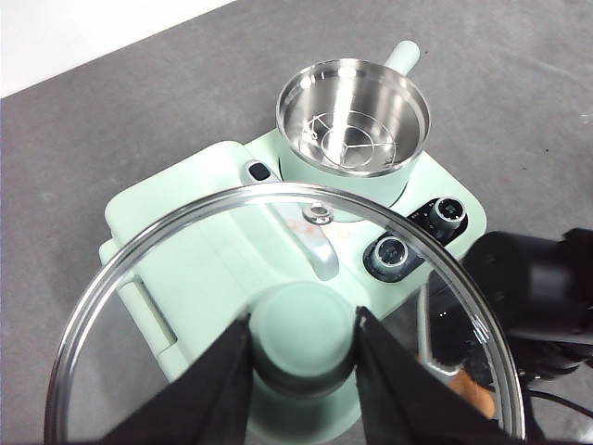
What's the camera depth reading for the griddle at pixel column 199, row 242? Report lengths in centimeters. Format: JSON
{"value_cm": 40.9}
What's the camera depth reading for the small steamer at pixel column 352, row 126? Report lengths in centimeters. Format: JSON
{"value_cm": 48.4}
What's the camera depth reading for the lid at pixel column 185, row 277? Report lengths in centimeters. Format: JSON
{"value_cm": 39.1}
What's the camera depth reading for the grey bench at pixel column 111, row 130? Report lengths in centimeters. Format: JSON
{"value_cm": 58.1}
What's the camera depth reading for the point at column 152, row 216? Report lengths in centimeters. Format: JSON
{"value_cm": 42.3}
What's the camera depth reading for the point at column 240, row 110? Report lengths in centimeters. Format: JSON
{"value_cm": 60.5}
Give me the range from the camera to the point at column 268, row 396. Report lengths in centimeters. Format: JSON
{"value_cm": 11.2}
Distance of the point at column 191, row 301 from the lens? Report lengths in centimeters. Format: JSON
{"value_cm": 38.0}
